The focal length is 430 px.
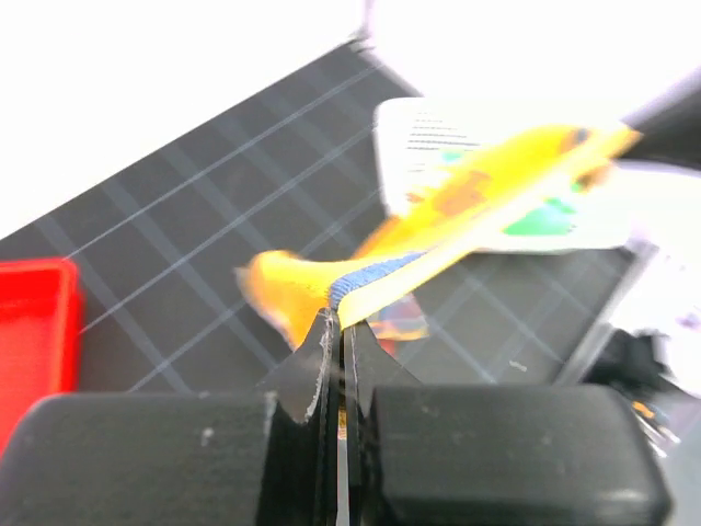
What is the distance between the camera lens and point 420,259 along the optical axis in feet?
0.473

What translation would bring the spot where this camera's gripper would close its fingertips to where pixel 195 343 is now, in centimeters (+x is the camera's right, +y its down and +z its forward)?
(-21.1, 8.9, 43.9)

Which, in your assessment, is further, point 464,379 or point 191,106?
point 191,106

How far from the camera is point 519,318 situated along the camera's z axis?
26.81 inches

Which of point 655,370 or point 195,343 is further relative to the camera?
point 195,343

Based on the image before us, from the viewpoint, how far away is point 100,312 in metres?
0.586

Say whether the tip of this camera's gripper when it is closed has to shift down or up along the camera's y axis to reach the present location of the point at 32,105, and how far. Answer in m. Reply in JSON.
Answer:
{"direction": "up", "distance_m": 0.217}

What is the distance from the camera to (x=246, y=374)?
1.906ft

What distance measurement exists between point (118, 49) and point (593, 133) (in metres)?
0.602

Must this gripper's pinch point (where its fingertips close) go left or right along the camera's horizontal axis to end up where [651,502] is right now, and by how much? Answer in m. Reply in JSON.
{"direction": "right", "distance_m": 0.024}

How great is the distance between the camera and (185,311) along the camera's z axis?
605 mm

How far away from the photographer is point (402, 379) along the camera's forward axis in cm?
8.5

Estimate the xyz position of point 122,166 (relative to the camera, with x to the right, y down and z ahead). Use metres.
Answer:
(-0.371, -0.161, 0.690)

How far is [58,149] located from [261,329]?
38.0 centimetres

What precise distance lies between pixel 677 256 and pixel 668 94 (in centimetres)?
73.8

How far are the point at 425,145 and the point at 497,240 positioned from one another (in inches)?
9.96

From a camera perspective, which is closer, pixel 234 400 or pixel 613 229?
pixel 234 400

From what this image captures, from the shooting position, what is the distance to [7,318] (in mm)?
562

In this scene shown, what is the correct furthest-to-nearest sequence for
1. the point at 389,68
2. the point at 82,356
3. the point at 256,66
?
1. the point at 389,68
2. the point at 256,66
3. the point at 82,356

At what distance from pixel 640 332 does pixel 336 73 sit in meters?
0.688

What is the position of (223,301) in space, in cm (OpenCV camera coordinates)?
(-18.4, 5.3, 61.9)

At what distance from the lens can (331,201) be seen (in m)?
0.721

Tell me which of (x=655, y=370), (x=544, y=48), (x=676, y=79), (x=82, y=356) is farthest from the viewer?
(x=544, y=48)

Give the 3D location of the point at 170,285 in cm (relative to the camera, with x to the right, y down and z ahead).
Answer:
(-26.1, 2.9, 61.8)

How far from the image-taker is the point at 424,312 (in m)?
0.660

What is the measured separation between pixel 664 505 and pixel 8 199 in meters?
0.761

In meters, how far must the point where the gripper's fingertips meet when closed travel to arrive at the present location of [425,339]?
0.513
